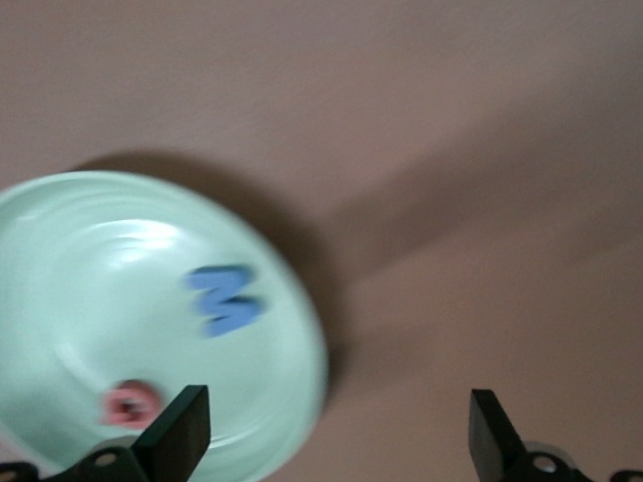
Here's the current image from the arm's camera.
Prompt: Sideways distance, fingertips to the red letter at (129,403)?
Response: Roughly 13.3 centimetres to the left.

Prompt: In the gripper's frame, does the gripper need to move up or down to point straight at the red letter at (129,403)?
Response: You'd move down.

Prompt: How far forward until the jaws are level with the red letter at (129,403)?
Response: 9.5 centimetres along the approach axis.

